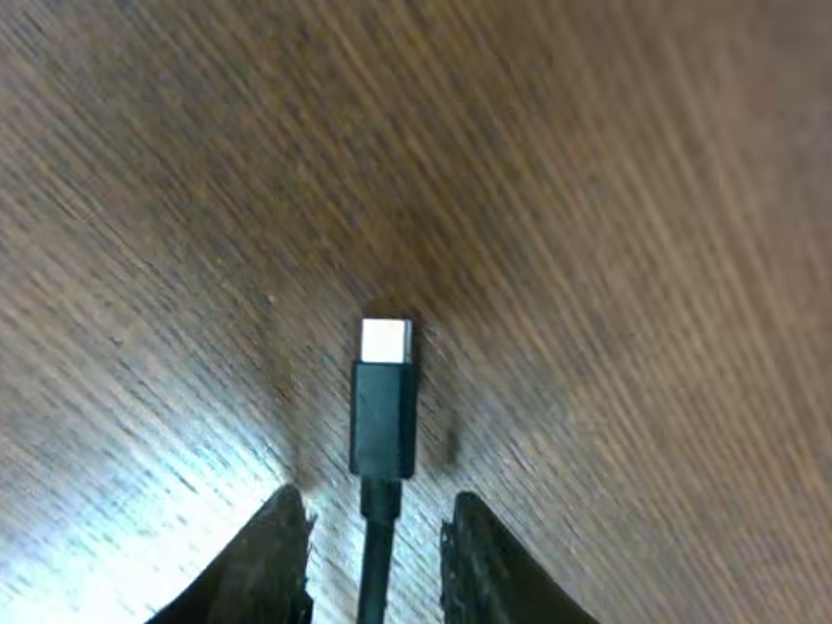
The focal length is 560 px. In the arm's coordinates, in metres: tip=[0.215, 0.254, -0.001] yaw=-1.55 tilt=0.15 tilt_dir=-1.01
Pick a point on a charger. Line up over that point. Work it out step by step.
Charger: pixel (383, 390)
Going straight down, the gripper lands at: (380, 516)
Gap right in the image: about 0.000 m
Gap up in the image: about 0.022 m
Image right, in the arm's axes = (cos(yaw), sin(yaw)) = (cos(-1.55), sin(-1.55)) = (0.021, -1.000)
Image up, in the arm's axes = (-sin(yaw), cos(yaw)) = (1.000, 0.021)
Move = gap right * image right + gap up * image up = 0.000 * (0.021, -1.000) + 0.022 * (1.000, 0.021) = (0.022, 0.000) m
New position = tip + move = (0.215, 0.254) + (0.022, 0.000) = (0.237, 0.254) m
Distance to move = sqrt(0.022^2 + 0.000^2) = 0.022 m
Already lined up (within 0.02 m)? 0.022 >= 0.02, so no
